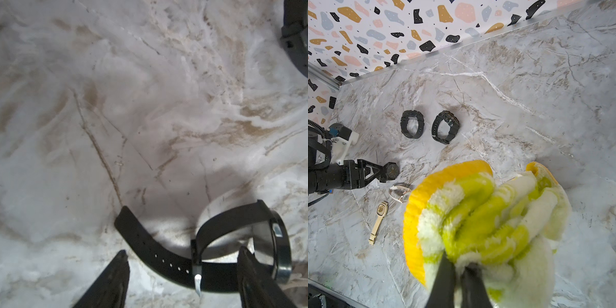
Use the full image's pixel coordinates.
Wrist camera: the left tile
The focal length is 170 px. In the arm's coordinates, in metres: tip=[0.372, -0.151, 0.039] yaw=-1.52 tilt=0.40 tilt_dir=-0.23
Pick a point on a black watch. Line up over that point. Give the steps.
Black watch: at (162, 253)
Where the gripper would land: (175, 233)
Gap right in the picture ≈ -0.010 m
Gap up in the picture ≈ -0.012 m
Picture right, in the arm's axes = (cos(yaw), sin(yaw)) = (cos(-1.52), sin(-1.52)) = (0.051, -0.999)
Picture up, in the arm's axes = (-sin(yaw), cos(yaw)) = (0.999, 0.051)
Move = gap right × picture right + gap up × picture up = -0.010 × (0.051, -0.999) + (-0.012) × (0.999, 0.051) = (-0.012, 0.009) m
Goal = tip + move = (0.372, -0.151) + (-0.012, 0.009) = (0.360, -0.142) m
Distance to move = √((-0.012)² + 0.009²) = 0.015 m
Lined up before moving (within 0.02 m)? 0.015 < 0.02, so yes
